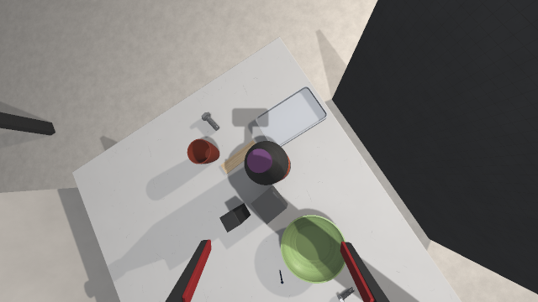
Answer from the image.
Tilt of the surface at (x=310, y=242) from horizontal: 0 deg
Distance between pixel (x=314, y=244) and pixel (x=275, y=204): 12 cm
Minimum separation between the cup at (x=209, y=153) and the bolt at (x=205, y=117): 3 cm
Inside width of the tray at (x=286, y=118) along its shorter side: 8 cm
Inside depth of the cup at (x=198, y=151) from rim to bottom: 5 cm
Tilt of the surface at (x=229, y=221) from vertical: 90 deg
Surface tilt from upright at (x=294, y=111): 90 deg
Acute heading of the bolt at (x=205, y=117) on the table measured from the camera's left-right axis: 47 deg
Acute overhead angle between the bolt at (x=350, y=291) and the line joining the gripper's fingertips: 40 deg
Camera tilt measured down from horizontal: 79 deg
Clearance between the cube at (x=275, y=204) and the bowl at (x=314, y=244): 3 cm
